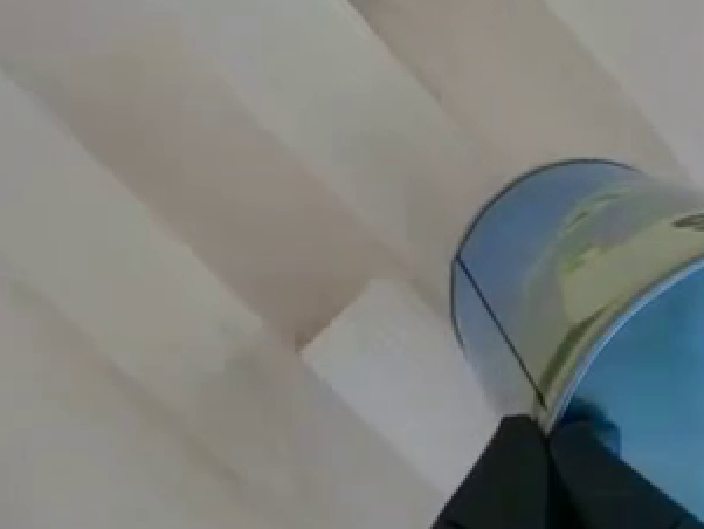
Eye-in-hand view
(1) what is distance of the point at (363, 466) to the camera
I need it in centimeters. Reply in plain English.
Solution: Measured from the camera, the point at (363, 466) is 27.2 centimeters away.
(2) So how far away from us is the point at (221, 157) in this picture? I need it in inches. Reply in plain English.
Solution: The range from the camera to the point at (221, 157) is 10.2 inches.
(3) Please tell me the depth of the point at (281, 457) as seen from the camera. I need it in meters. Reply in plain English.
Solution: The distance from the camera to the point at (281, 457) is 0.274 meters.
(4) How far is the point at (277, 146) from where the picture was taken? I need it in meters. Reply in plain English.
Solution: The point at (277, 146) is at a depth of 0.257 meters.
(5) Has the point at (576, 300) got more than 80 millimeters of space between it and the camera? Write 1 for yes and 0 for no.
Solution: 1
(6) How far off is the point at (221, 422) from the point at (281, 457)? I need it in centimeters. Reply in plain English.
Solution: The estimated distance from the point at (221, 422) to the point at (281, 457) is 2.5 centimeters.
